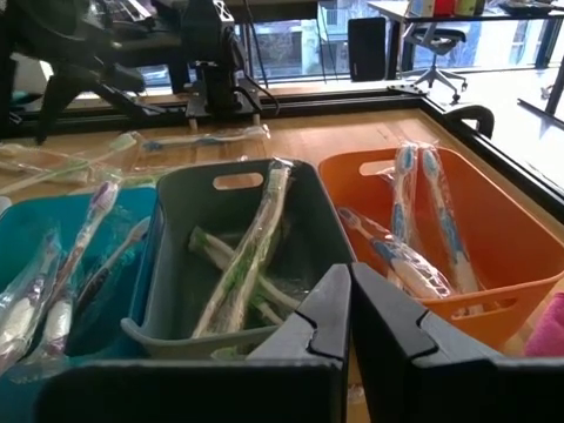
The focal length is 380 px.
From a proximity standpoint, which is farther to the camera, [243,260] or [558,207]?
[558,207]

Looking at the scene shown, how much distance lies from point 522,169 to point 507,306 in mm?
288

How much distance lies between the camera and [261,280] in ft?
0.965

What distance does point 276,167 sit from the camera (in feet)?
1.197

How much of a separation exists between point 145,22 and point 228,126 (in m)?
0.608

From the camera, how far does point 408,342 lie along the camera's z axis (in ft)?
0.199

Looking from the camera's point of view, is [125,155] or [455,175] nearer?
[455,175]

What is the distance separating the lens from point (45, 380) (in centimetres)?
22.4

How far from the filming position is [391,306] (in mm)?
74

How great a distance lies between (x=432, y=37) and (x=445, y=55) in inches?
14.72

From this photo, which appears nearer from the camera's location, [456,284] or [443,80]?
[456,284]

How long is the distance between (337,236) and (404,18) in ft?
7.744

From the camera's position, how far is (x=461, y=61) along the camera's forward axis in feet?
11.606

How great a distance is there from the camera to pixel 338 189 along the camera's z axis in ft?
1.262

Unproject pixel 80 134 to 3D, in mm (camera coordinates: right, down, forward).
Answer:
(-335, -129, 664)

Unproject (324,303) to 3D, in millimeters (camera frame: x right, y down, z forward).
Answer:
(9, 19, 76)

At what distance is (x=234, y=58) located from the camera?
2.080 feet

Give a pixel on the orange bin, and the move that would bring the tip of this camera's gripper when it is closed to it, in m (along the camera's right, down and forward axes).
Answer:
(522, 253), offset (0.165, 0.014, 0.168)
